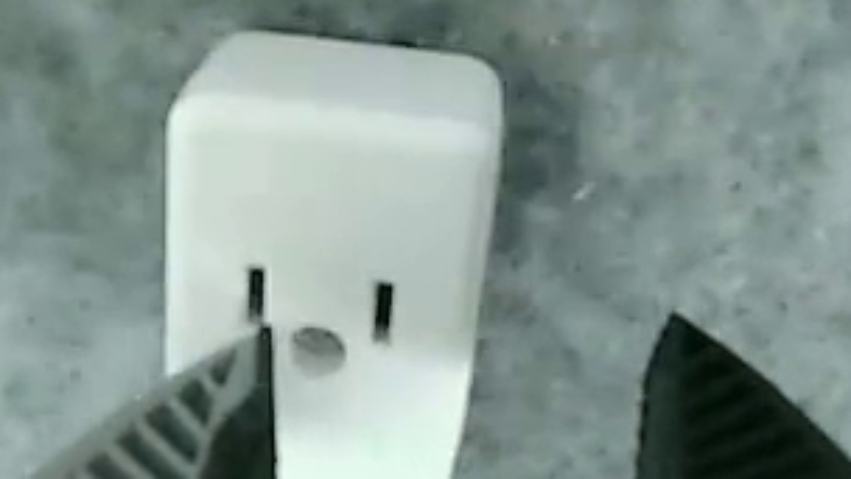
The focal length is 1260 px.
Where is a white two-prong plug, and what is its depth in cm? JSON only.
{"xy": [334, 163], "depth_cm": 10.9}
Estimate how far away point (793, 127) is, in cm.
13.4
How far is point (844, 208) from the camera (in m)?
0.138
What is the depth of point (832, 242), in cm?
14.0
